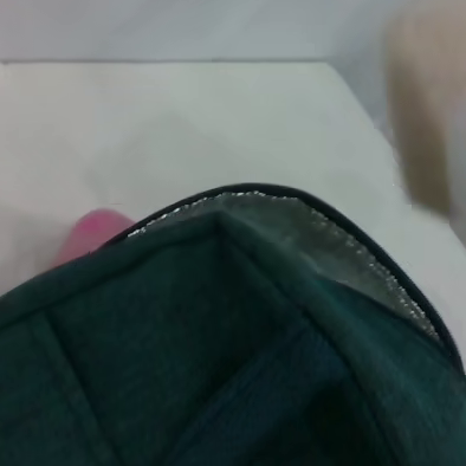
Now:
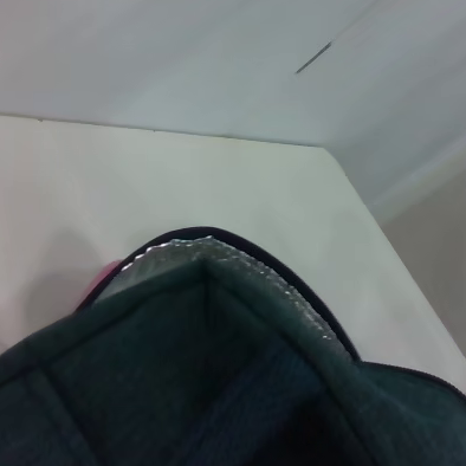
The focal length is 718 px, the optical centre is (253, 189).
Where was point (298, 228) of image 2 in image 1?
[299, 152]
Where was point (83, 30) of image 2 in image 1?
out of view
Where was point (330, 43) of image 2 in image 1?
out of view
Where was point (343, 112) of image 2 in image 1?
[341, 23]
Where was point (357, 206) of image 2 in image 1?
[363, 121]
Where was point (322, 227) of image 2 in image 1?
[324, 148]
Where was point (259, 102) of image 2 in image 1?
[246, 21]
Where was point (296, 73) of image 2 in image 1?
out of view
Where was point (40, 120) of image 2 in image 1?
[5, 63]
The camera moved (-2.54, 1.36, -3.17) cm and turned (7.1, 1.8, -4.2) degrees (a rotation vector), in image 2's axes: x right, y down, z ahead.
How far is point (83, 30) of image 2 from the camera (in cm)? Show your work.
Same point in image 1: out of view, so can't triangulate
Depth by eye ≈ 46.2 cm
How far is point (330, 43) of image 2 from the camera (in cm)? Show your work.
Same point in image 1: out of view, so can't triangulate
Depth by eye ≈ 66.2 cm
